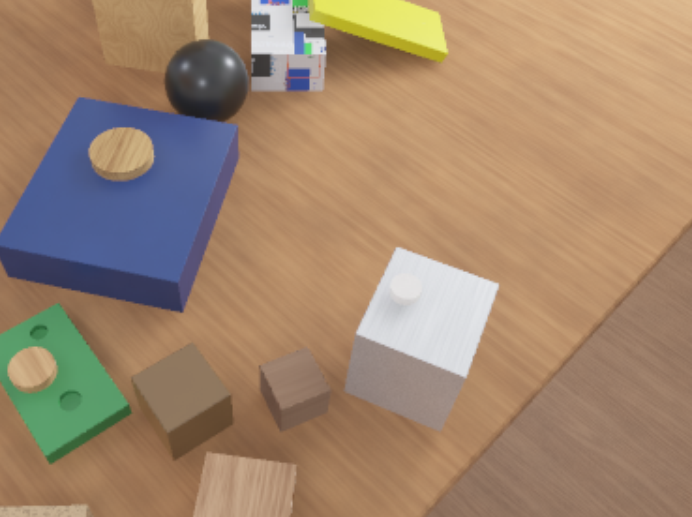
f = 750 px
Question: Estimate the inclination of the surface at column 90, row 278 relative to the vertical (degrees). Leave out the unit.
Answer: 0

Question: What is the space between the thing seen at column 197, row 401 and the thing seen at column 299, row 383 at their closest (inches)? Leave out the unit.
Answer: 1

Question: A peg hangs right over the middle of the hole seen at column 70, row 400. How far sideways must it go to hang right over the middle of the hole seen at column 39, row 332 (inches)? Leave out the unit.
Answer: 2

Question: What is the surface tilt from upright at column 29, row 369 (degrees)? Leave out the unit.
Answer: 90

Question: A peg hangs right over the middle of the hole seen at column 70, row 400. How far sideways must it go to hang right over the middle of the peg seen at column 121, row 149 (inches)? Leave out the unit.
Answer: 7

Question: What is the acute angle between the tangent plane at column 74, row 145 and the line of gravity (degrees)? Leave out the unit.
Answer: 90

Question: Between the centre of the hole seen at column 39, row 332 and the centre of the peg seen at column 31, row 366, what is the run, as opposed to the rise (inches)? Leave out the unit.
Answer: 1

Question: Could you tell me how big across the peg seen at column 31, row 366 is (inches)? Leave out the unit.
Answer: 1

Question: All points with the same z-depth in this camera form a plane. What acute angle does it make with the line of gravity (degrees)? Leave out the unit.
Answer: 53

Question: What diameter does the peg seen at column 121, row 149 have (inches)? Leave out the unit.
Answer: 2

